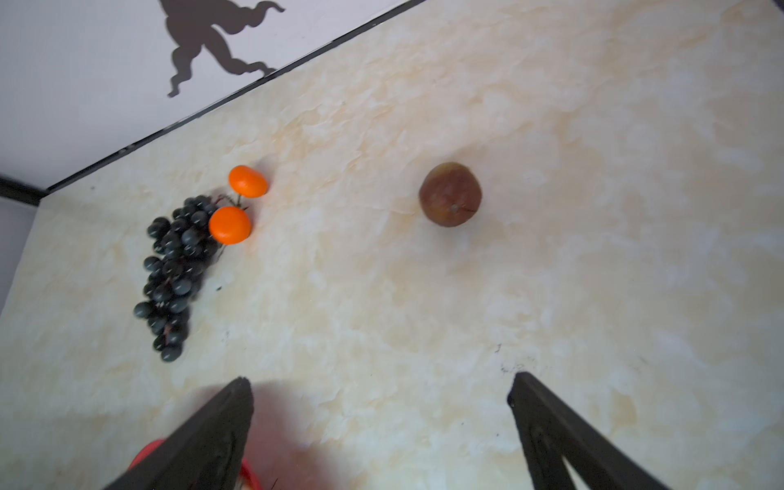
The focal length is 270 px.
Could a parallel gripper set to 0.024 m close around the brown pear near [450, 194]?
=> no
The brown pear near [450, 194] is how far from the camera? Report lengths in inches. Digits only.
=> 8.6
